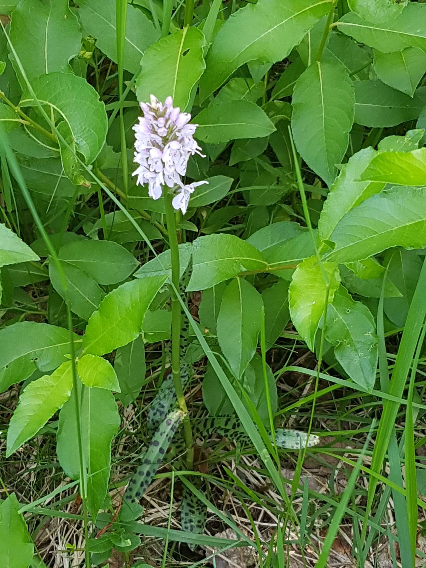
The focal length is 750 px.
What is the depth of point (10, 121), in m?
0.457
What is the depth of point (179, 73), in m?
0.428
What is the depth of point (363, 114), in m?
0.518
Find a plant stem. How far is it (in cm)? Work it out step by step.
Pixel: (178, 326)
Opposite edges: (166, 192), (187, 467)
Size in pixels = sqrt((187 - 166)**2 + (467 - 192)**2) = 276 px
Real size ~ 16.0 cm
Distance = focal length * real size / size in pixels = 750 * 16.0 / 276 = 43.5 cm
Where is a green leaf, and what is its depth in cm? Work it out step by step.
Pixel: (91, 441)
Opposite edges: (88, 389), (93, 521)
Size in pixels = sqrt((93 - 88)**2 + (521 - 389)**2) = 132 px
Real size ~ 7.5 cm
Distance = focal length * real size / size in pixels = 750 * 7.5 / 132 = 42.6 cm
